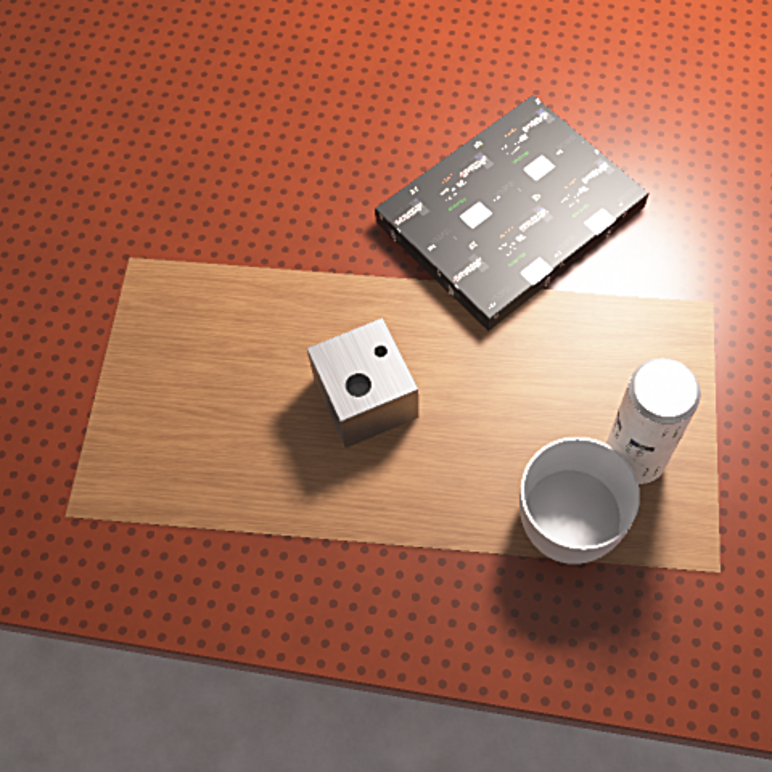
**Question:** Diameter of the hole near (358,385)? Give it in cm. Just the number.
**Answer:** 2.2

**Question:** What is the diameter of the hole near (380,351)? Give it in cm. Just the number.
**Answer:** 1.2

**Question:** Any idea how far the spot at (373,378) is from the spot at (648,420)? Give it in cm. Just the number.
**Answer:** 22.7

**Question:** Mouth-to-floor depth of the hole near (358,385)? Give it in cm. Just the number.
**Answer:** 1.8

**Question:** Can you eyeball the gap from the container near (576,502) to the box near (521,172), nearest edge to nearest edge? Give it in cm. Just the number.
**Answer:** 13.9

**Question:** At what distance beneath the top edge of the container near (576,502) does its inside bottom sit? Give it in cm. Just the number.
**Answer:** 5.5

